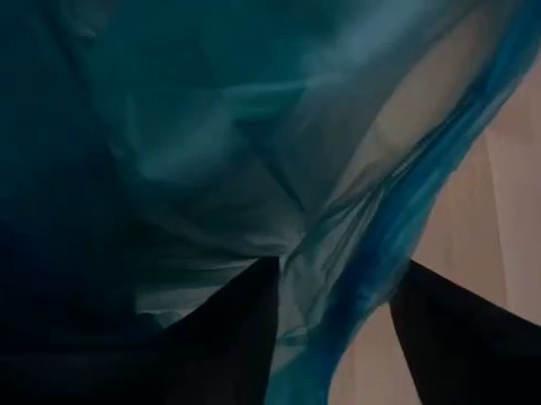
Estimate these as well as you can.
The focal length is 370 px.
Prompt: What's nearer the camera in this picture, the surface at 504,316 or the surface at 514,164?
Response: The surface at 504,316 is nearer the lens.

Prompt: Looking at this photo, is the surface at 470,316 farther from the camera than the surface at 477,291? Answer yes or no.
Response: No

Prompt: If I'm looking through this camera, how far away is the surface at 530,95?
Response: The depth is 13.1 inches.

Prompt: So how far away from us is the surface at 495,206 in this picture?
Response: It's roughly 12.1 inches from the lens.

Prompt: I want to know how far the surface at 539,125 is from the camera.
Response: 12.7 inches, roughly.

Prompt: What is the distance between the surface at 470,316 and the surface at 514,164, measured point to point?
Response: About 12.6 inches.

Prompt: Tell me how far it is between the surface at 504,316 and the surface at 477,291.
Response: They're about 10.6 inches apart.

